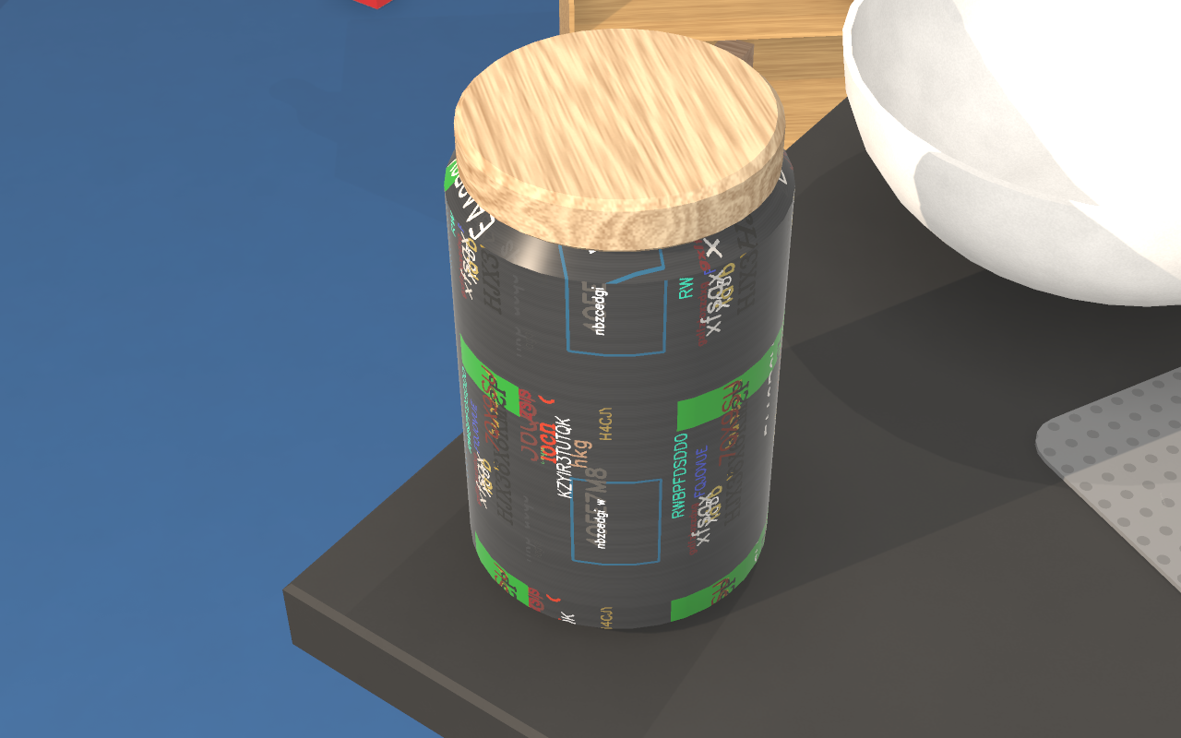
(1) Depth-wise, the jar at pixel <619, 319> or the point at <438, 441>: which comes first? Reply in plain English.
Solution: The nearer to the camera, of the jar at pixel <619, 319> and the point at <438, 441>, is the jar at pixel <619, 319>.
(2) camera to the point at <213, 214> distance pls
Reply in plain English.
Solution: The estimated depth of the point at <213, 214> from the camera is 204.4 centimeters.
(3) I want to know how far the point at <544, 301> is from the jar at pixel <619, 319>. Reply in plain English.
Solution: Taking depth into account, the point at <544, 301> and the jar at pixel <619, 319> are 1.8 centimeters apart.
(4) What's the camera's distance to the point at <544, 301>? Reply in plain English.
Solution: In this image, the depth of the point at <544, 301> is roughly 40.9 centimeters.
(5) Farther one, the point at <435, 200> or the point at <682, 65>? Reply in plain English.
Solution: From the camera's viewpoint, the farther of the point at <435, 200> and the point at <682, 65> is the point at <435, 200>.
(6) The point at <643, 498> to the point at <682, 65>, how far? Reply in plain English.
Solution: The segment joining the point at <643, 498> and the point at <682, 65> has a length of 11.2 centimeters.
(7) I need to know: is the point at <643, 498> over 30 centimeters from the camera? Return a boolean.
Solution: true
(8) Estimate the distance between the camera and the point at <965, 505>. Reply in plain English.
Solution: Along the camera's viewing axis, the point at <965, 505> is 52.4 centimeters out.
